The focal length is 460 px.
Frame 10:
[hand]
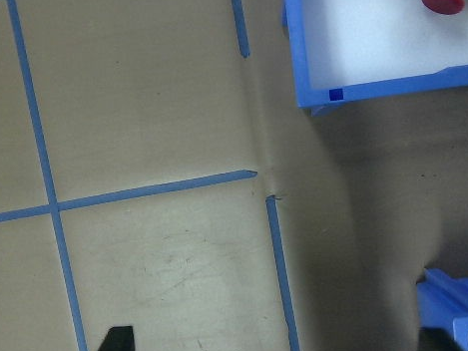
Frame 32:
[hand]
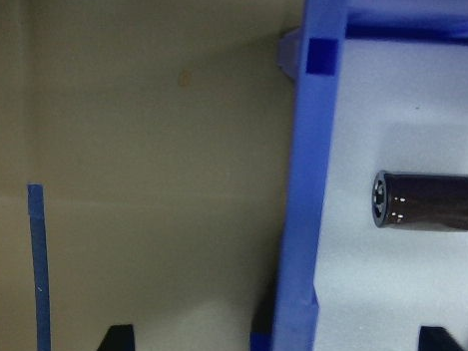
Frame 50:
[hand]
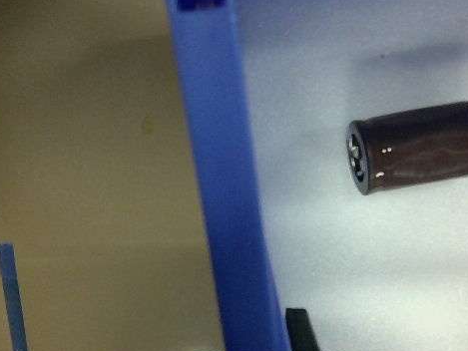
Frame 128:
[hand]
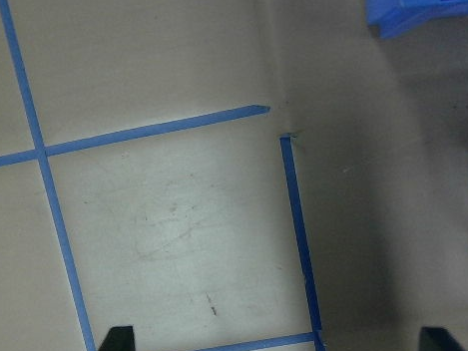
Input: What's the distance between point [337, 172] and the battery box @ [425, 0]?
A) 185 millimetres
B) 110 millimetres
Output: A) 185 millimetres
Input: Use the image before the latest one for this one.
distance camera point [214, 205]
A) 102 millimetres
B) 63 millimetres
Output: A) 102 millimetres
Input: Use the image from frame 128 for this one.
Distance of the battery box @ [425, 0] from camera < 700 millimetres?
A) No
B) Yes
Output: B) Yes
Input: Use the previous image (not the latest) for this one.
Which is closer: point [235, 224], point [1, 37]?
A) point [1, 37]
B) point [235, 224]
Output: B) point [235, 224]
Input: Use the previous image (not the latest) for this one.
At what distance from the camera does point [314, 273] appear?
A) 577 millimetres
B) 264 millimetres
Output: B) 264 millimetres
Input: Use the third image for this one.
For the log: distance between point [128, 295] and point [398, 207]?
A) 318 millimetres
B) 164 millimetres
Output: B) 164 millimetres
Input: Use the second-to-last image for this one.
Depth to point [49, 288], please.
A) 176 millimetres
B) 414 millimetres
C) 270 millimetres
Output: C) 270 millimetres
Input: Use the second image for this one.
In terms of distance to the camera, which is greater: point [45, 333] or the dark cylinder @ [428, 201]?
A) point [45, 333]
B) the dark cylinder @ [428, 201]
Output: A) point [45, 333]
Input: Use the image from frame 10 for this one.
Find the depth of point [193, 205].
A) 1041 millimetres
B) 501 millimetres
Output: B) 501 millimetres
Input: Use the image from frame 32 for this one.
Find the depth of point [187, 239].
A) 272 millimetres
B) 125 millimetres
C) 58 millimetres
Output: A) 272 millimetres
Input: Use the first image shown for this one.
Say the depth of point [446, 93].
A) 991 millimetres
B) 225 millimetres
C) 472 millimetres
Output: C) 472 millimetres
